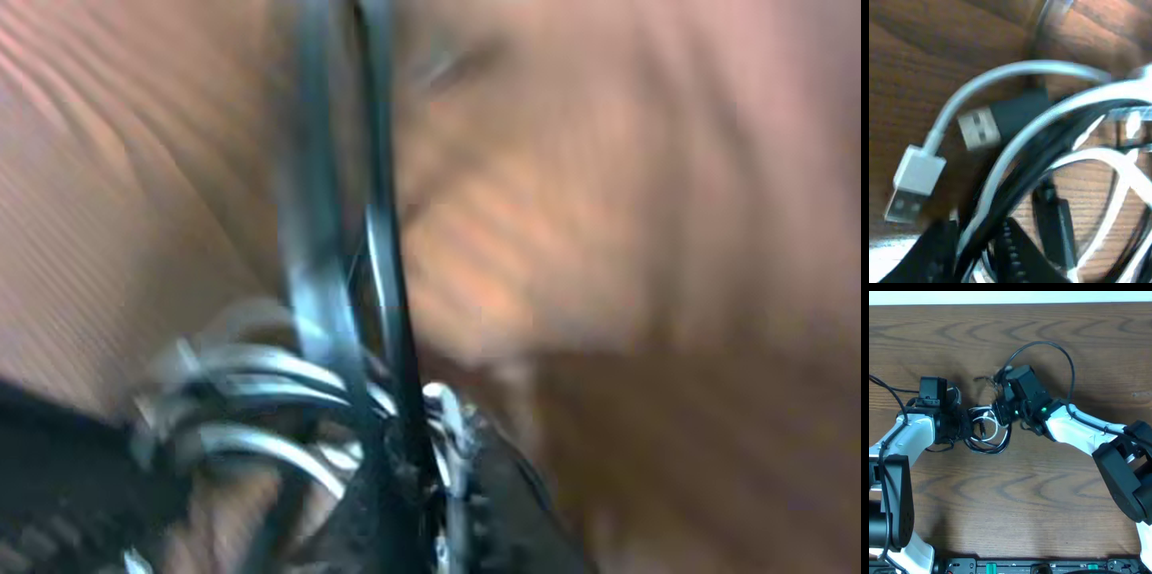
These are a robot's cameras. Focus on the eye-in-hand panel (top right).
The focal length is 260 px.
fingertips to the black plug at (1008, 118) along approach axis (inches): 0.8
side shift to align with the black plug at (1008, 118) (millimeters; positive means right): 14
